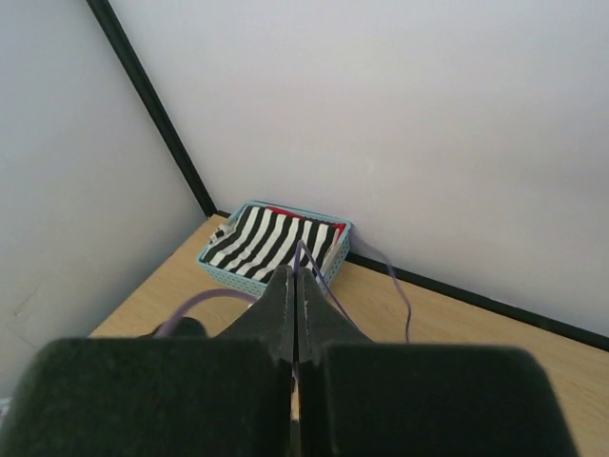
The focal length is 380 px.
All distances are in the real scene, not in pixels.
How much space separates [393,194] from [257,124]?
0.297m

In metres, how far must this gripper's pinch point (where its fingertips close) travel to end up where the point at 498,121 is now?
0.427

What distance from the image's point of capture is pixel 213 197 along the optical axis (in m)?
1.067

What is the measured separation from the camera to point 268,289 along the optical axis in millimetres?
114

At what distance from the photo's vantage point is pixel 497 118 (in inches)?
18.18

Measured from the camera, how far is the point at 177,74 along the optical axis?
2.505ft

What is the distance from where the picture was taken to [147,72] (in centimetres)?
81.7

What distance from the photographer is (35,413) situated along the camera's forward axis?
3.0 cm

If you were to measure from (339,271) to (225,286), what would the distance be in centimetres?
26.4

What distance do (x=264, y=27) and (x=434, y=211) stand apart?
400 millimetres

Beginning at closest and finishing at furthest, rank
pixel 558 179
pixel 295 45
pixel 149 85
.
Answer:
1. pixel 558 179
2. pixel 295 45
3. pixel 149 85

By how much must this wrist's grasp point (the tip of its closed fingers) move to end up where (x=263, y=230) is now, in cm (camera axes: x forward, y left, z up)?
(71.3, 9.4, 1.2)

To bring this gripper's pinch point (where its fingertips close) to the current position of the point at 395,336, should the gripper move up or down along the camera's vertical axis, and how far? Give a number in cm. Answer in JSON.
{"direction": "down", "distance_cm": 17.8}

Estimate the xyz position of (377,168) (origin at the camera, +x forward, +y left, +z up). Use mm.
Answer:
(637, -121, 101)

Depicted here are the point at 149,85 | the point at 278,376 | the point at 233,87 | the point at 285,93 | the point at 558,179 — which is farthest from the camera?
the point at 149,85

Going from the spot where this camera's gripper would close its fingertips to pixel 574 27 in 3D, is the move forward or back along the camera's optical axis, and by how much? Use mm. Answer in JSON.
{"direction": "forward", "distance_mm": 210}

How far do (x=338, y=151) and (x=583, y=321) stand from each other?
1.646 feet

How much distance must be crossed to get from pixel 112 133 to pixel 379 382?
3.055ft

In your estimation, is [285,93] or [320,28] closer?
[320,28]

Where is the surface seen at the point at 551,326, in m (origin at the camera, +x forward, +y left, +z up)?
(0.631, -0.420, -0.168)

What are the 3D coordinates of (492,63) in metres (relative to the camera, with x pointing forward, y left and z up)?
(0.421, -0.212, 0.187)

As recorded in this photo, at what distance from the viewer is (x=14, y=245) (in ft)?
2.387

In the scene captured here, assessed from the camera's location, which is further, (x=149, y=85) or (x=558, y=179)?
(x=149, y=85)

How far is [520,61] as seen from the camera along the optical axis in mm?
404

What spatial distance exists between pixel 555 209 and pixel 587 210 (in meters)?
0.036

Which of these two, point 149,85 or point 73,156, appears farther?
point 149,85

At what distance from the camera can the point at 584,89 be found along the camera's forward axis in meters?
0.388
